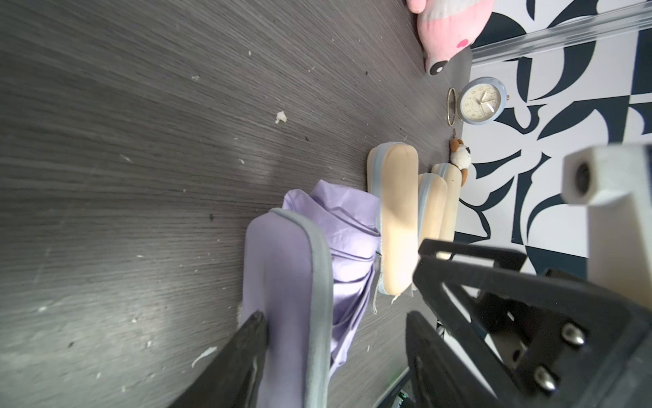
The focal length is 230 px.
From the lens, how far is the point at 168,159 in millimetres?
129

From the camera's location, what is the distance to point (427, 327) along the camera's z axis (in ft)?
0.261

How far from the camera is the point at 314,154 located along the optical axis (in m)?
0.213

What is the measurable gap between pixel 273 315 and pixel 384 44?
1.001 ft

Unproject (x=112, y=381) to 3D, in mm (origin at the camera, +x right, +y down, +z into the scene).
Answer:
(-116, 92, 121)

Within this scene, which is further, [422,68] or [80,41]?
[422,68]

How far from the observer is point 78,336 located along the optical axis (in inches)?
4.31

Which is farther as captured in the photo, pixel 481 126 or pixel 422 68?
pixel 481 126

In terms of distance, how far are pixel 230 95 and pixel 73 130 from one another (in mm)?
77

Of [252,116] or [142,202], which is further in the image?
[252,116]

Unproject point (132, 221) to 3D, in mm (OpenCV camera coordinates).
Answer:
(-105, 12, 120)

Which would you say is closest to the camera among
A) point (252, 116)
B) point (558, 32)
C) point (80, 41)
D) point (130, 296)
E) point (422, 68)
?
point (80, 41)

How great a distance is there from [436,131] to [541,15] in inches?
15.51

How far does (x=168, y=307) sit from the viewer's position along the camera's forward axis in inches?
5.37

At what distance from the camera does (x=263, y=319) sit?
3.29 inches

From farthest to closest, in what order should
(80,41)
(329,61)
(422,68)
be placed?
(422,68) > (329,61) > (80,41)

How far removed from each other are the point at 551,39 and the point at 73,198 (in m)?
0.868

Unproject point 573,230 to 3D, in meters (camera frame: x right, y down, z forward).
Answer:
(0.538, 0.072, 0.508)

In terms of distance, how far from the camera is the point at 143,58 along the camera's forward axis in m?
0.116

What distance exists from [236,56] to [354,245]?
142 millimetres

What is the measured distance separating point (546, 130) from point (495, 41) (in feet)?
0.852

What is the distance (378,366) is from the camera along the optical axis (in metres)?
0.361

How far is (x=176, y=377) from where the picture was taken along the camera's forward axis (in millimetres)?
144
